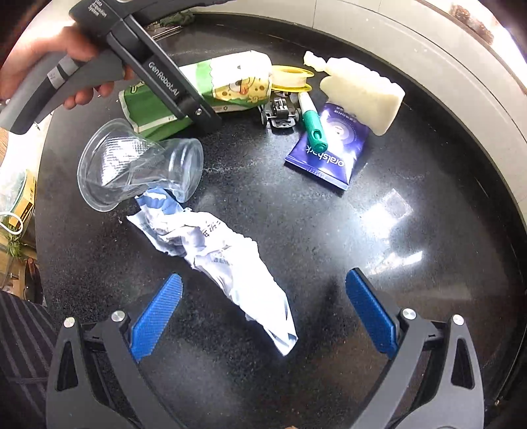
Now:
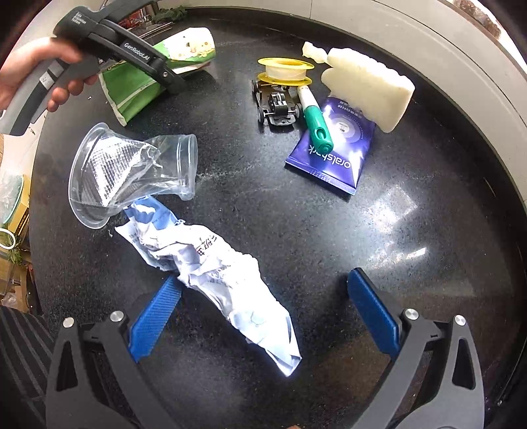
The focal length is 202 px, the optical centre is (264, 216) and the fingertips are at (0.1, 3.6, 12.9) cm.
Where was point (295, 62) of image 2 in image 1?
[297, 70]
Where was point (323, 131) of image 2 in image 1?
[319, 133]
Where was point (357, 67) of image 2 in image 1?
[352, 75]
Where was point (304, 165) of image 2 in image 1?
[301, 163]
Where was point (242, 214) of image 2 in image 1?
[244, 205]
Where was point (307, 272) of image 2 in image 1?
[302, 257]
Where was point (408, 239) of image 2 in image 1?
[399, 234]
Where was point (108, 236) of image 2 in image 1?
[118, 222]
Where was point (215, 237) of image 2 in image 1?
[219, 222]
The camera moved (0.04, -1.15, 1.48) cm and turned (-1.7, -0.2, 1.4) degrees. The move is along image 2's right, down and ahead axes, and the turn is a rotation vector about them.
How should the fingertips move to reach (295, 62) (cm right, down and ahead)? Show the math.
In image 1: (297, 70)
Lens distortion: too large to triangulate
Estimated depth ≈ 15.8 cm
Right of the camera ≈ 3.1 cm
Down from the camera ≈ -15.4 cm
From the fingertips = (right, down, depth) - fingertips = (3.1, -15.4, 15.8) - (0.1, 3.6, 12.9) = (3.0, -19.0, 2.9) cm
Between the fingers? no
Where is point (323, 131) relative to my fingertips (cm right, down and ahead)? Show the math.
In image 1: (319, 133)
Lens distortion: small
With the camera's turn undone = (319, 133) rotated by (1.7, 0.2, -1.4) degrees = (318, 124)
Shift in y = 124 - 131 = -7 px, too small to triangulate
Estimated depth ≈ 13.8 cm
Right of the camera ≈ 4.4 cm
Down from the camera ≈ -6.4 cm
From the fingertips = (right, down, depth) - fingertips = (4.4, -6.4, 13.8) - (0.1, 3.6, 12.9) = (4.3, -10.0, 0.9) cm
Between the fingers? no
